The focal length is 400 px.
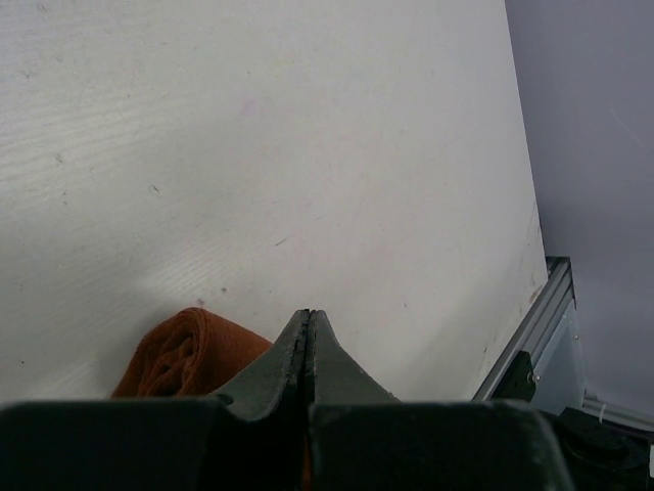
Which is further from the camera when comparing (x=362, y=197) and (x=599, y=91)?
(x=599, y=91)

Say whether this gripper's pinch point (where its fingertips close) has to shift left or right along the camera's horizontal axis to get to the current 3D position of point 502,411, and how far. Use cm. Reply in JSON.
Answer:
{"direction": "right", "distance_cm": 2.2}

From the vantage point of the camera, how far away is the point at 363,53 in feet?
0.973

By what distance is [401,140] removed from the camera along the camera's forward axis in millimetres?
332

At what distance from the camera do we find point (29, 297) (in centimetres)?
16.6

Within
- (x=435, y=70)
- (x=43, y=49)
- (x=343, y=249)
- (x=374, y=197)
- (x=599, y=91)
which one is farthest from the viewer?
(x=599, y=91)

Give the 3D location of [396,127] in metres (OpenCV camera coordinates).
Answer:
(0.052, -0.100, 0.327)

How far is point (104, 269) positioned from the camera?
0.606ft

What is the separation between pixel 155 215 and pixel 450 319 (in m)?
0.297

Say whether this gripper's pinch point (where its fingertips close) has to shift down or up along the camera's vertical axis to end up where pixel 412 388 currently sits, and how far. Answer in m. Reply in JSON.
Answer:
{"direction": "down", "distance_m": 0.101}

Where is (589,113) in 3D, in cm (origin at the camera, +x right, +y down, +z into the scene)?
(32.4, -17.2, 50.0)

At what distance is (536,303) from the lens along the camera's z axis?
55.8 cm

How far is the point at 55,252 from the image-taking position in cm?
17.1

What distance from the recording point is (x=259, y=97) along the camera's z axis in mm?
237

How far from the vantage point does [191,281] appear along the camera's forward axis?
0.214 m

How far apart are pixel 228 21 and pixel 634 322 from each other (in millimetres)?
689

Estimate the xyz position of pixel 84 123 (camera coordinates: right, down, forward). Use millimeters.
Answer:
(-112, -56, 177)

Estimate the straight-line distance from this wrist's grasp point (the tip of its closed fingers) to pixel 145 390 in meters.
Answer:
0.098

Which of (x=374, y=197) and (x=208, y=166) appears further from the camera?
(x=374, y=197)

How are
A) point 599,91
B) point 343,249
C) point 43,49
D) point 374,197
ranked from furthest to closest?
point 599,91 → point 374,197 → point 343,249 → point 43,49

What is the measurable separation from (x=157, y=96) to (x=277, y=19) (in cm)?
9.6

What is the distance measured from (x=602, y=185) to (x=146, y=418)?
2.087 ft

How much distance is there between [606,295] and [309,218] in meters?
0.564

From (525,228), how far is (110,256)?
0.486m

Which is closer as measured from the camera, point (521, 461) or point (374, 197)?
point (521, 461)

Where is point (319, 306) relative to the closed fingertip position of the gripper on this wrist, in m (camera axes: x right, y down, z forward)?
(-0.002, 0.015, 0.129)

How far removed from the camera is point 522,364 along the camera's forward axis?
0.497 m
